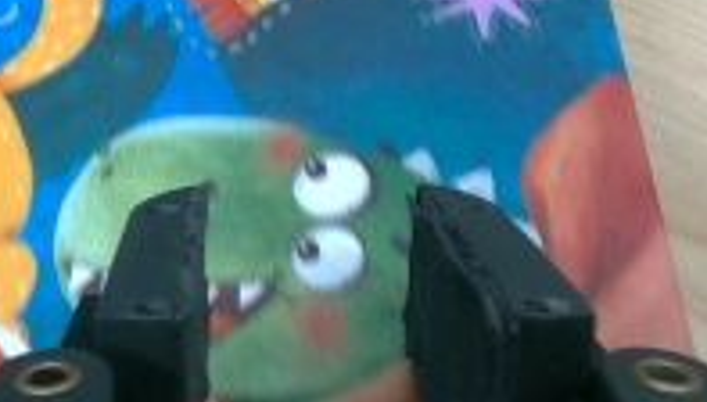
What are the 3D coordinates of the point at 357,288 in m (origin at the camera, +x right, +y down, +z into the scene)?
(0.000, 0.013, 0.119)

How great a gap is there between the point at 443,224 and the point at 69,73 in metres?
0.087

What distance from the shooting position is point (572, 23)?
14.5 cm

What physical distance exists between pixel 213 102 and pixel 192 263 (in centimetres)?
6.4

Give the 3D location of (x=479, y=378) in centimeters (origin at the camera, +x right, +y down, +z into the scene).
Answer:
(1.2, 1.7, 7.7)

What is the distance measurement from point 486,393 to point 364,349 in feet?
0.136

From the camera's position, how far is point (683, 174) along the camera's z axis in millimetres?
162

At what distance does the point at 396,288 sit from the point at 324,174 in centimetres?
2.4

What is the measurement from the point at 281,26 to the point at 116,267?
0.081m

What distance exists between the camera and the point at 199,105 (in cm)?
13.8

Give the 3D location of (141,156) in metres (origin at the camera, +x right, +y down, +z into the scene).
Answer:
(-0.037, -0.008, 0.133)

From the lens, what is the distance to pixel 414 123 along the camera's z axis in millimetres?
135

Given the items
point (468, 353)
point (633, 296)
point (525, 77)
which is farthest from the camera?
point (525, 77)

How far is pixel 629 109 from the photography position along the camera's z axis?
0.135 meters

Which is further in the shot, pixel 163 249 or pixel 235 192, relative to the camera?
pixel 235 192

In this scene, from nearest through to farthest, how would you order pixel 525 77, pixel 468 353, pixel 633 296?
pixel 468 353 < pixel 633 296 < pixel 525 77

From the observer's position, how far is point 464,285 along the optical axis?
7.9 centimetres

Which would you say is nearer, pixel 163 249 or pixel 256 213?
pixel 163 249

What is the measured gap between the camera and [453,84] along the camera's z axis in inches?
5.47

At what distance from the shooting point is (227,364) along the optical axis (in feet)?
0.373

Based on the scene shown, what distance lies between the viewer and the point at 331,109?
0.137 m

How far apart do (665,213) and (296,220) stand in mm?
75
